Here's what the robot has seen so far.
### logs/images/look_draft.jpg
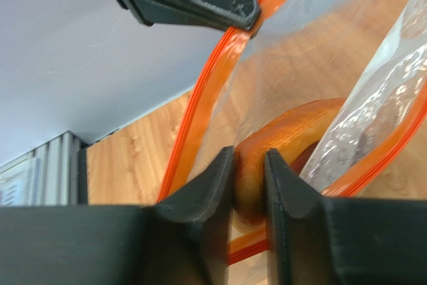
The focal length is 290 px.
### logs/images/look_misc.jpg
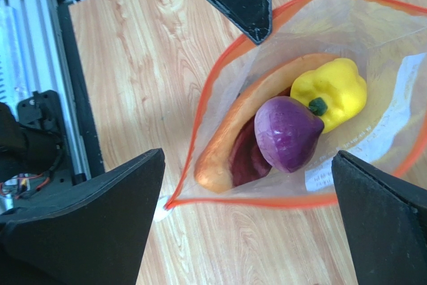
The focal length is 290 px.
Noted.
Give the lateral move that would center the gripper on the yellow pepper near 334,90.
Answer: Right 90 millimetres
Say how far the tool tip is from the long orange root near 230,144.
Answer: 151 millimetres
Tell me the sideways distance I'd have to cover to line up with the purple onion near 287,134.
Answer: Right 37 millimetres
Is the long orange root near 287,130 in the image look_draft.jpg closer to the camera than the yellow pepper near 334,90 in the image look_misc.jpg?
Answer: Yes
